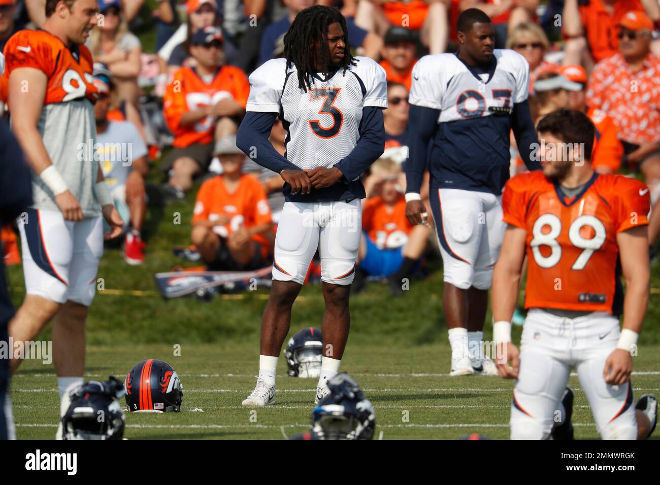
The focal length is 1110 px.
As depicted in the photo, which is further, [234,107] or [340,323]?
[234,107]

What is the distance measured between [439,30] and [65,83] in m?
9.40

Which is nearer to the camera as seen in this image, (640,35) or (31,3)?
(31,3)

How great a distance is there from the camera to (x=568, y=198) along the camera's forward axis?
484 centimetres

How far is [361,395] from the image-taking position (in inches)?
191

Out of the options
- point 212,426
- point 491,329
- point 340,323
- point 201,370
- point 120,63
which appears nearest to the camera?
point 212,426

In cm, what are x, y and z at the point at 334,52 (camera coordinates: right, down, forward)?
(3, -117, 680)

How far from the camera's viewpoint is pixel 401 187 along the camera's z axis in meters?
13.3

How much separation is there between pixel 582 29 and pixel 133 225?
6695 mm

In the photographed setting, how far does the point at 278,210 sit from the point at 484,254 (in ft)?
18.0

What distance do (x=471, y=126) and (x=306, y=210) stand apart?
7.16 ft

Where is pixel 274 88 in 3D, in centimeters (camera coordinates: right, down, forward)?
(-35, -97, 691)

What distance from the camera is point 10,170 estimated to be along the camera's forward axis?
3605mm

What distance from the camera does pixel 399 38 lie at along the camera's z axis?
47.0 ft

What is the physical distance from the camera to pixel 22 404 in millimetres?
6973

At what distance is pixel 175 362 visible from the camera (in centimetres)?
1020

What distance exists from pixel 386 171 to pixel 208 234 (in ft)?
7.26

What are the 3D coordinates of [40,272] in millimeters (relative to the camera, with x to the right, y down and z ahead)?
(-1520, 156, 5809)

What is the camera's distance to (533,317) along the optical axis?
4.89 meters

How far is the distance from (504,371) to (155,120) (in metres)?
12.4

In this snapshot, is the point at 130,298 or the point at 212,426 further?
the point at 130,298

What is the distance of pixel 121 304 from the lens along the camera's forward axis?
1302 cm

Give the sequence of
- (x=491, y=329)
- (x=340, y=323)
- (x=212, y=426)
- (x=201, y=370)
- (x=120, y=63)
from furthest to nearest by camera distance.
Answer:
(x=120, y=63) → (x=491, y=329) → (x=201, y=370) → (x=340, y=323) → (x=212, y=426)
